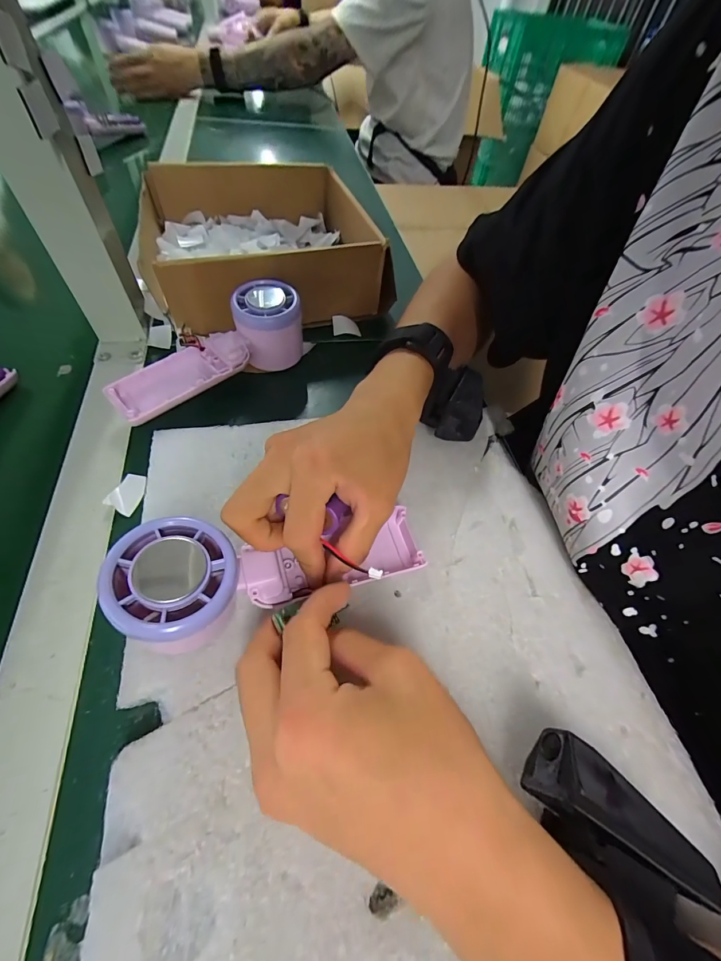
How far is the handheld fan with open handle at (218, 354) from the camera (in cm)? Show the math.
Opposite edges: (104, 390), (302, 315)
Real span: about 17.5 cm
Apparent span = sqrt((302 - 104)^2 + (390 - 315)^2) = 212 px
Focal length: about 360 px
Depth = focal length * real span / apparent span = 360 * 17.5 / 212 = 29.7 cm
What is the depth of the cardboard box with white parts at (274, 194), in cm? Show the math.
Opposite edges: (138, 249), (388, 249)
Real span: about 26.9 cm
Apparent span = 388 - 138 = 250 px
Depth = focal length * real span / apparent span = 360 * 26.9 / 250 = 38.7 cm
